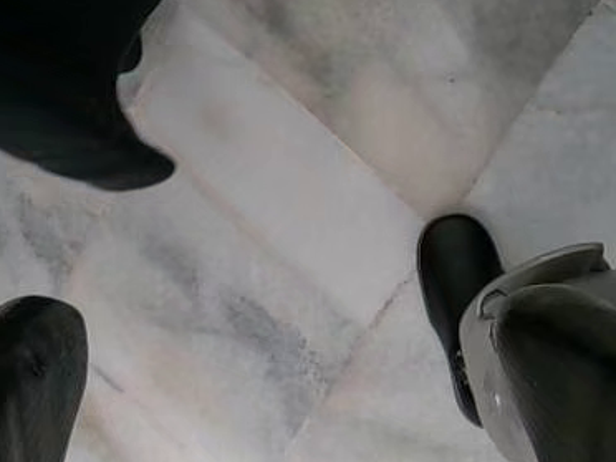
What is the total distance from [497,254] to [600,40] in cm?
19.0

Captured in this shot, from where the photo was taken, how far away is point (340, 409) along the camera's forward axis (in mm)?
631

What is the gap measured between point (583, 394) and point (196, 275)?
22.84 inches

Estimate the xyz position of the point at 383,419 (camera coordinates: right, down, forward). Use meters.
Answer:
(0.070, 0.176, 0.626)

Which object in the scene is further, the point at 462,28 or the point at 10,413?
the point at 462,28

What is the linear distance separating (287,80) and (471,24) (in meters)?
0.16

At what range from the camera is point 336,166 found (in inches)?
24.28

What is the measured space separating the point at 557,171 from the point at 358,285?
0.634ft

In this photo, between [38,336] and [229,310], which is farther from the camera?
[229,310]

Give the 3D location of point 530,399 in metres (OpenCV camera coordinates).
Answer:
(0.031, 0.023, 0.094)

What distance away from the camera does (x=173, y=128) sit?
634 millimetres

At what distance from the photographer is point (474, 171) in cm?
60.1

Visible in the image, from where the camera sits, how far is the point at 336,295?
62.4cm

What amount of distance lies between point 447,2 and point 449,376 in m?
0.32

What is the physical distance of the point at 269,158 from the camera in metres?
0.62

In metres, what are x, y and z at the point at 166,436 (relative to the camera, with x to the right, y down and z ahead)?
(-0.143, 0.207, 0.659)

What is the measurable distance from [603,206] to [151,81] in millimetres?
413

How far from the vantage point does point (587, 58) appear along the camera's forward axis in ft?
1.91

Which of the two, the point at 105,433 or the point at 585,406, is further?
the point at 105,433

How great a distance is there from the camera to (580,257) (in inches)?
12.52

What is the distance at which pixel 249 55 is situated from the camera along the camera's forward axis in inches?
24.40
